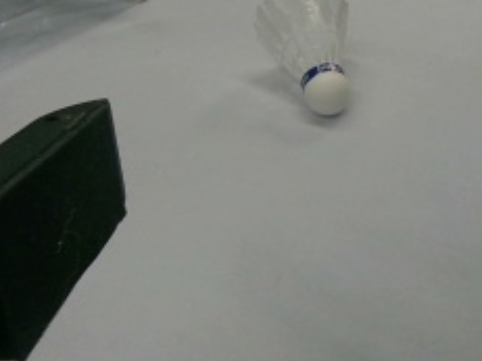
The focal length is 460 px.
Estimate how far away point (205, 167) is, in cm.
23.4
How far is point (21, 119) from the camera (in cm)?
29.4
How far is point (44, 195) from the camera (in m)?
0.066
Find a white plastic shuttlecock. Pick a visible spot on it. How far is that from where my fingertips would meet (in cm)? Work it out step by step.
Where the fingertips would meet: at (346, 149), depth ≈ 11.2 cm
White plastic shuttlecock: at (303, 9), depth ≈ 27.0 cm
Ahead = object depth - fingertip depth = 27.0 - 11.2 = 15.8 cm
Right of the fingertips ≈ -1.3 cm
Down from the fingertips ≈ -7.4 cm
Straight-line distance = sqrt(ahead^2 + right^2 + down^2) = sqrt(15.8^2 + (-1.3)^2 + (-7.4)^2) = 17.5 cm
